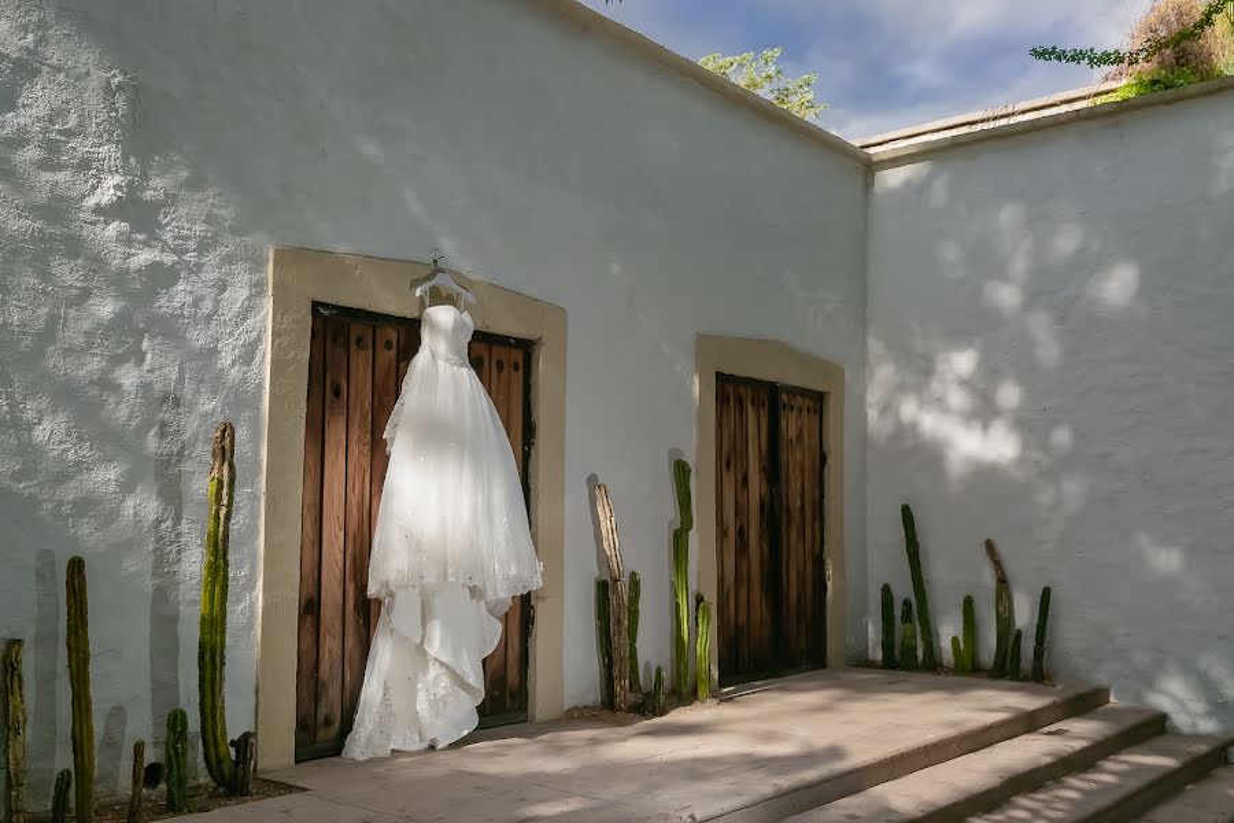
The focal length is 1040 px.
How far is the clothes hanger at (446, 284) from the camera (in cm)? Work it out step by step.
Endpoints: (433, 257), (474, 304)
Actual size ≈ 26.0 cm
Apparent size = √((474 - 433)² + (304 - 257)²) = 62 px
Depth = focal length × actual size / apparent size = 1040 × 26.0 / 62 = 436.1 cm
